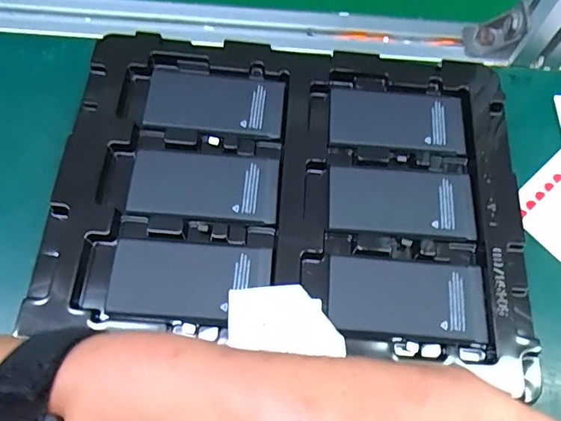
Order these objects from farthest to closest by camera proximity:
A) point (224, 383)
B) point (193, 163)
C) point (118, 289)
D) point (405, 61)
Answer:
point (405, 61), point (193, 163), point (118, 289), point (224, 383)

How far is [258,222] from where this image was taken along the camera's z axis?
0.930 ft

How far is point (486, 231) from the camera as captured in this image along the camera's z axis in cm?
28.2

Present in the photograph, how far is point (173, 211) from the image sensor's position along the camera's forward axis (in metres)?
0.28

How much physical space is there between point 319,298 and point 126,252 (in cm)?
11.2

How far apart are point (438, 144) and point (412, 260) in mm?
81

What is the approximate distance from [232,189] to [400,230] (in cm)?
10.4

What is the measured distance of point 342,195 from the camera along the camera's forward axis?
294 millimetres

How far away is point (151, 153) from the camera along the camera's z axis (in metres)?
0.30

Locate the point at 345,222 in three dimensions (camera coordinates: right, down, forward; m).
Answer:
(0.039, 0.007, 0.288)

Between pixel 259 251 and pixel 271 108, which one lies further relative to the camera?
pixel 271 108

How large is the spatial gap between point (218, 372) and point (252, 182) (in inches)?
6.17

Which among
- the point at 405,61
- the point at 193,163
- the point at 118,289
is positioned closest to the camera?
the point at 118,289

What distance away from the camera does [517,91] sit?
1.186 ft

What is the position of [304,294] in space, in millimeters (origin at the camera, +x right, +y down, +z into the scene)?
(14, 46, 266)

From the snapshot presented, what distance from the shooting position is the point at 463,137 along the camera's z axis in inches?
12.27

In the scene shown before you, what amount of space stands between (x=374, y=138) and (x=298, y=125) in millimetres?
50

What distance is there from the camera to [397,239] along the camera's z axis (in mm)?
283

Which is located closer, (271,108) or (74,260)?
(74,260)

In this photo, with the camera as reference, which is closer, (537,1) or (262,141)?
(262,141)

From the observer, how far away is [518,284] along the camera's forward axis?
0.898 feet

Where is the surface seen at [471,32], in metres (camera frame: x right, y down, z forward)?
(0.151, -0.141, 0.378)

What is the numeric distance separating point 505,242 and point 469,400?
15.5 cm
